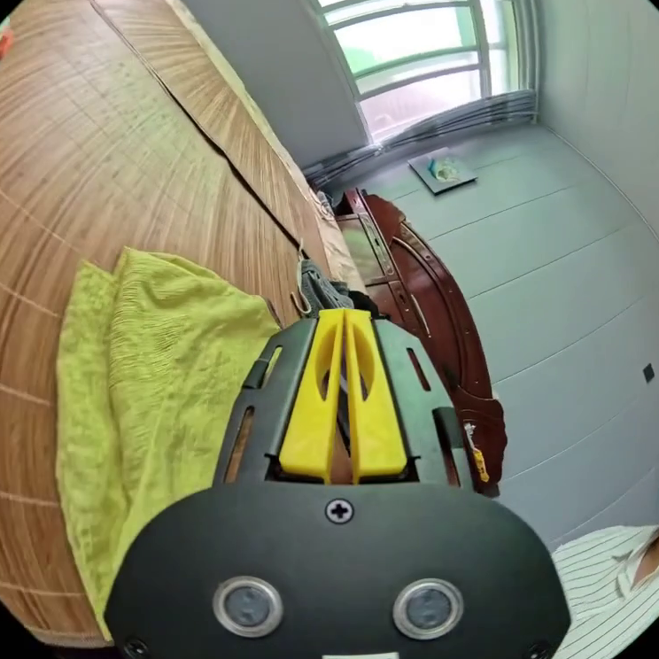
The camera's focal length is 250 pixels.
what depth is the spot at pixel 561,258 at
I need it in millimeters.
1452
depth from camera for the spot at pixel 302,136
I need it in millimeters.
1980
How far is it from the spot at pixel 220,207 over to the yellow t-shirt at pixel 150,380, in millimeters?
418
Seen from the camera, which is farther off, the yellow t-shirt at pixel 150,380 or the spot at pixel 512,371?
spot at pixel 512,371
How far apart, point to point, are the spot at pixel 561,258 and the spot at pixel 182,164, in millimeters?
2454
Let me know the depth of the spot at pixel 135,176. I need it in millimeters.
257
